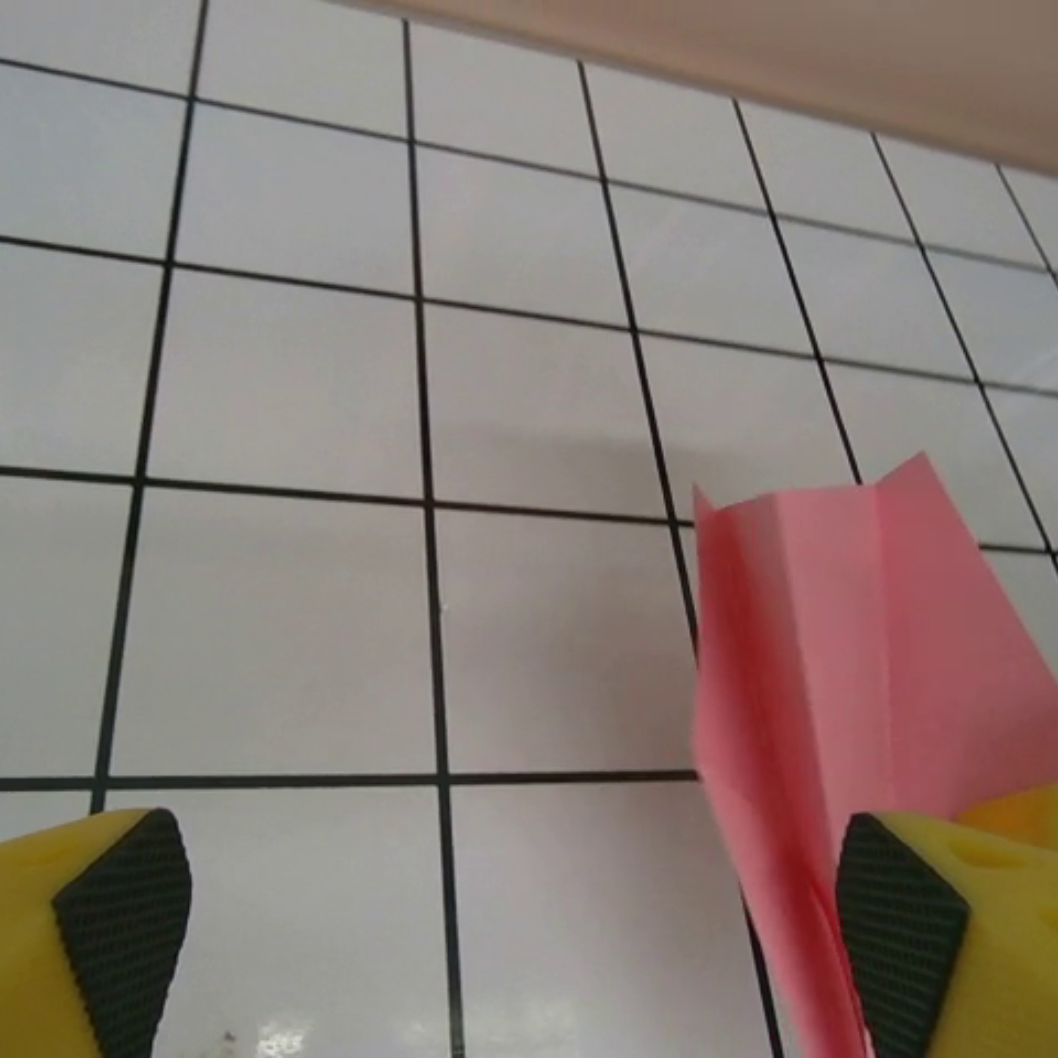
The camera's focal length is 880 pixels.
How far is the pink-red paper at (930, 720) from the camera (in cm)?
20.9
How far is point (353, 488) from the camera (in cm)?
31.4
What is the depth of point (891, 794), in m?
0.224
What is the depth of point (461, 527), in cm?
31.9
